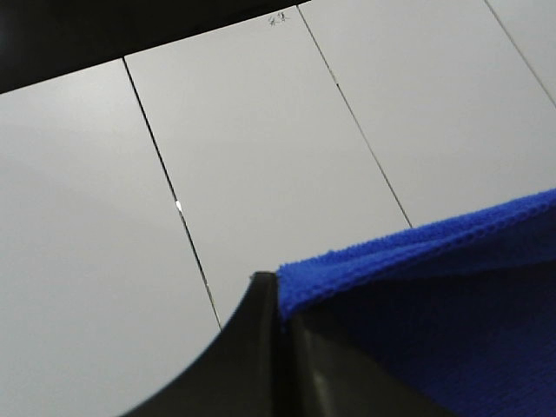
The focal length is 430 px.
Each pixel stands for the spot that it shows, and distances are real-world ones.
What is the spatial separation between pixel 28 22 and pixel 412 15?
89.1cm

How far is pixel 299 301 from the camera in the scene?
97 millimetres

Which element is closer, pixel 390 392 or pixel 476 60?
pixel 390 392

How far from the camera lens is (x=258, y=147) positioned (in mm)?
867

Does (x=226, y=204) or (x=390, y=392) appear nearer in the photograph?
(x=390, y=392)

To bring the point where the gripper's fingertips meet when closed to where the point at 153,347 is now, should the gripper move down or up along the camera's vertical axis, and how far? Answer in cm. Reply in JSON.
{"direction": "down", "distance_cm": 23.9}

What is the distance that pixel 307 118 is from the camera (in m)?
0.891

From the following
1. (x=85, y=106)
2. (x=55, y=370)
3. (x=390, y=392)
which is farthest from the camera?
(x=85, y=106)

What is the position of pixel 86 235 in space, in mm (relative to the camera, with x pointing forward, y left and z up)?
(784, 344, -84)

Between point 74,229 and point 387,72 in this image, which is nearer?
point 74,229

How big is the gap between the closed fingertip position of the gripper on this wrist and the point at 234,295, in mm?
689

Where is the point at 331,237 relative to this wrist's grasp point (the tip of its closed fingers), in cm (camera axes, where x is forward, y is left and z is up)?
(70.7, -10.7, -6.1)

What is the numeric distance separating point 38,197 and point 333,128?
0.582 m

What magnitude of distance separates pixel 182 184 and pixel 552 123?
77.5 centimetres

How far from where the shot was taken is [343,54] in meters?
0.935

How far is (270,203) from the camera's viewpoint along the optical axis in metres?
0.837

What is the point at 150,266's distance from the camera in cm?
77.7

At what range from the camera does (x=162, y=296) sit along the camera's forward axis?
30.09 inches

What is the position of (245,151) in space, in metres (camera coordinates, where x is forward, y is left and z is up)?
(0.861, 0.062, 0.077)

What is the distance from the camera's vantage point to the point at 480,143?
89.6cm

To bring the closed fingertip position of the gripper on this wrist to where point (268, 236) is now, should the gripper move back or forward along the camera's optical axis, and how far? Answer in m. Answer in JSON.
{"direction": "forward", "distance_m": 0.699}

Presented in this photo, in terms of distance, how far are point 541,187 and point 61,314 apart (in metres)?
0.935

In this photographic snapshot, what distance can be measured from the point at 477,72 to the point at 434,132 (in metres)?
0.176

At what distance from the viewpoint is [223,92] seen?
89.1 cm

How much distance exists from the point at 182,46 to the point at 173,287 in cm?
49.8

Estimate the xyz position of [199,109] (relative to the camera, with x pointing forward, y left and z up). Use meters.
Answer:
(0.876, 0.157, 0.163)

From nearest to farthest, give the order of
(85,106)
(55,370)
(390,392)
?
(390,392) → (55,370) → (85,106)
